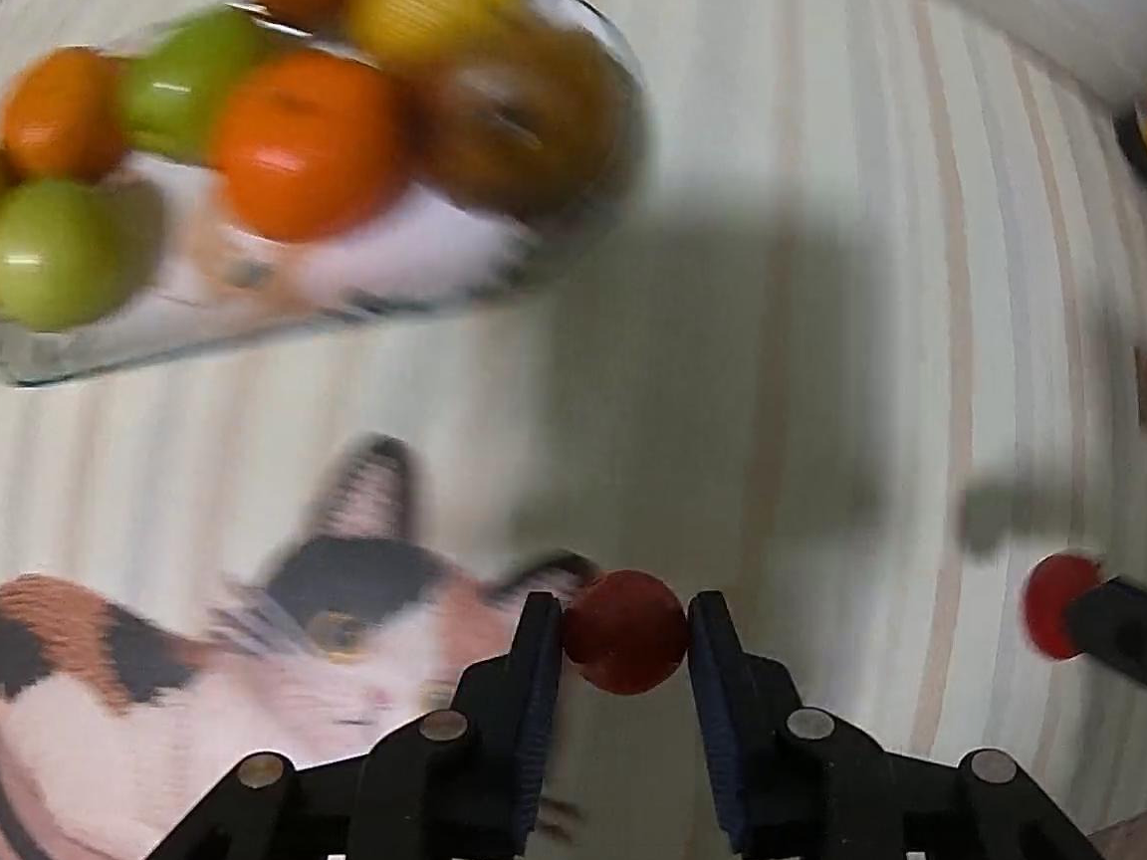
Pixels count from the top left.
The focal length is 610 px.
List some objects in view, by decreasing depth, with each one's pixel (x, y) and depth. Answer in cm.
orange fruit: [311, 144], 13.4 cm
green apple: [172, 95], 13.0 cm
brown round fruit: [520, 122], 13.0 cm

